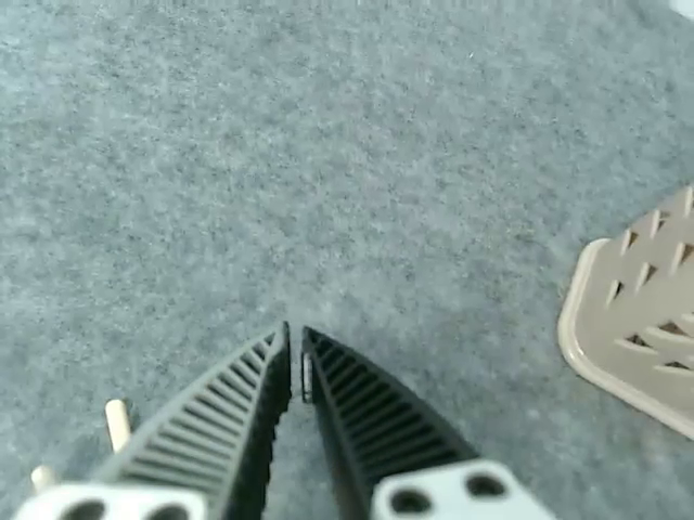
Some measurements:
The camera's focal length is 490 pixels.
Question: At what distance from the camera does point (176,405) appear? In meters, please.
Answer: It's roughly 0.09 m from the lens.

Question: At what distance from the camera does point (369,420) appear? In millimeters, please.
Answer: That's 93 mm.

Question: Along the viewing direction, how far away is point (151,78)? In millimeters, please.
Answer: About 212 mm.

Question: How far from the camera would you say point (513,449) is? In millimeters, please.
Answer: 186 mm, roughly.

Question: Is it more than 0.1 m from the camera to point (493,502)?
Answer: no

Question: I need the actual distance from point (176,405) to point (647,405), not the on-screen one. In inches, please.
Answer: ~7 in

